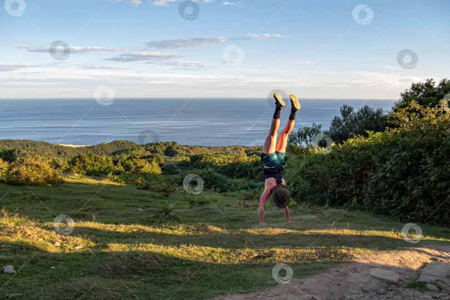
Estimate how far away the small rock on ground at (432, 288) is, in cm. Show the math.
Opposite edges: (425, 285), (439, 290)
True span ≈ 26.0 cm
Span in pixels = √((439 − 425)² + (290 − 285)²) = 15 px
Focal length ≈ 300 px
Distance = focal length × true span ÷ span in pixels = 300 × 26.0 ÷ 15 = 520.0 cm
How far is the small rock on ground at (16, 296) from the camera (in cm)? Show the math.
Opposite edges: (8, 296), (23, 294)
True span ≈ 23.6 cm
Span in pixels = √((23 − 8)² + (296 − 294)²) = 15 px
Distance = focal length × true span ÷ span in pixels = 300 × 23.6 ÷ 15 = 472.0 cm
